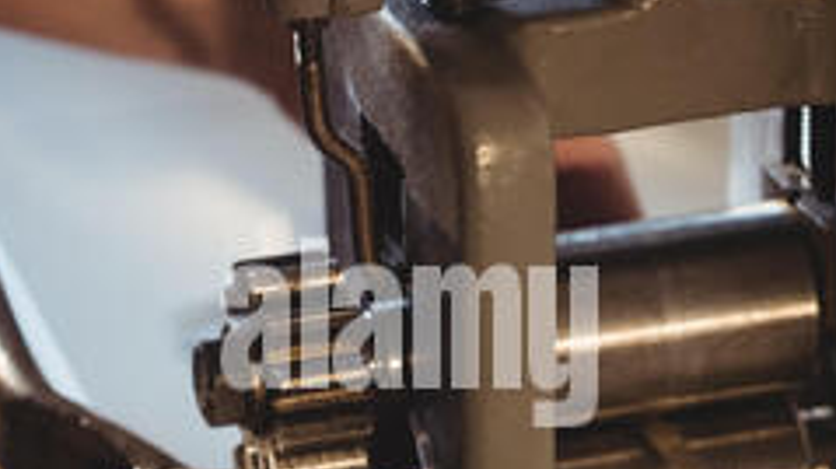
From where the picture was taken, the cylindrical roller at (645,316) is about 91 cm away.
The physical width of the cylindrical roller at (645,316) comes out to 4 cm.
